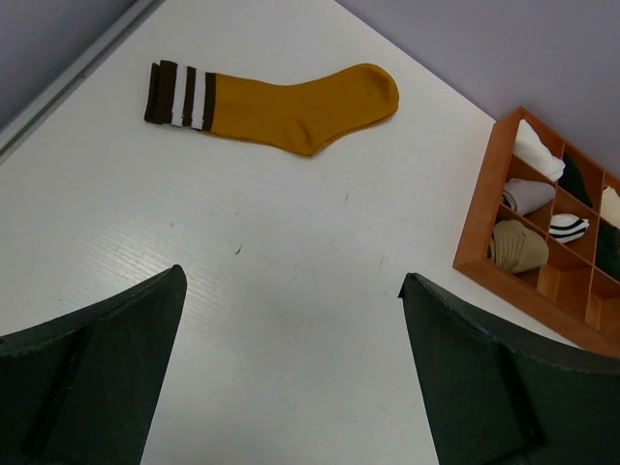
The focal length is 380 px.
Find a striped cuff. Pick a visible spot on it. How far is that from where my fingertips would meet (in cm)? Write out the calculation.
Where the fingertips would meet: at (293, 280), depth ≈ 14.9 cm
Striped cuff: at (181, 91), depth ≈ 40.3 cm
Ahead = object depth − fingertip depth = 40.3 − 14.9 = 25.4 cm
Right of the fingertips ≈ -13.0 cm
Down from the fingertips ≈ -17.1 cm
Distance = √(ahead² + right² + down²) = √(25.4² + (-13.0)² + (-17.1)²) = 33.3 cm
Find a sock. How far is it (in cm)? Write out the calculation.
Location: (297, 118)
Edges: (146, 107), (395, 110)
Size in the image = √((395 − 146)² + (110 − 107)²) = 249 px
Actual size ≈ 30.0 cm
Depth = focal length × actual size ÷ size in the image = 380 × 30.0 ÷ 249 = 45.8 cm
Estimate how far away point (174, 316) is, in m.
0.139
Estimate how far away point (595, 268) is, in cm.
50.1
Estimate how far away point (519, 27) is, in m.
0.464
